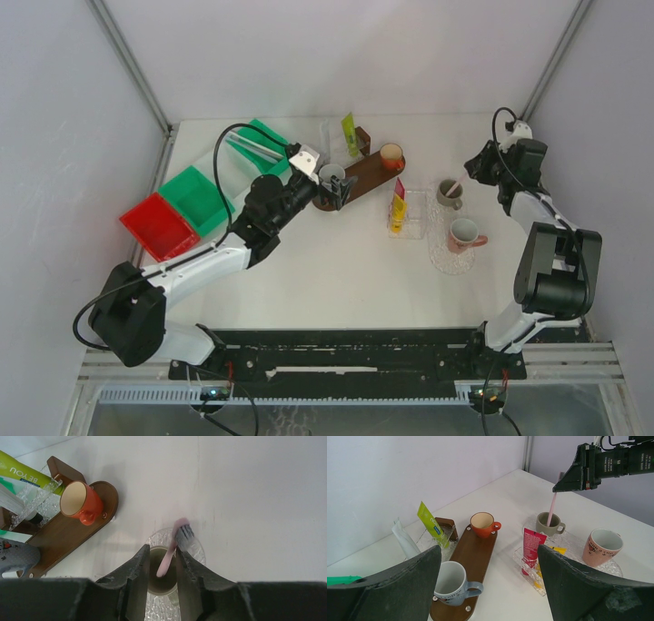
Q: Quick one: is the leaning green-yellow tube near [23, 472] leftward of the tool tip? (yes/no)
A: Yes.
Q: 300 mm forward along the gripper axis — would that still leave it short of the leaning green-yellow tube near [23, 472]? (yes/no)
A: No.
